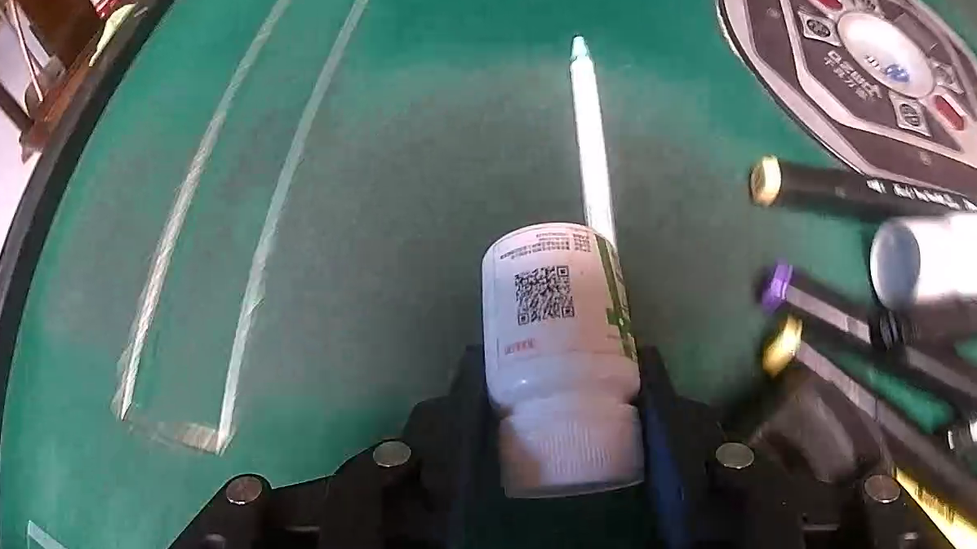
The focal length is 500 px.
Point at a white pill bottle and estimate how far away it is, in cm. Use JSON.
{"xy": [558, 340], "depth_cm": 10.2}
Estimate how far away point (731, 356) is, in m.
0.137
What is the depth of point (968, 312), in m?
0.113
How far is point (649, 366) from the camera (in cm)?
10.8
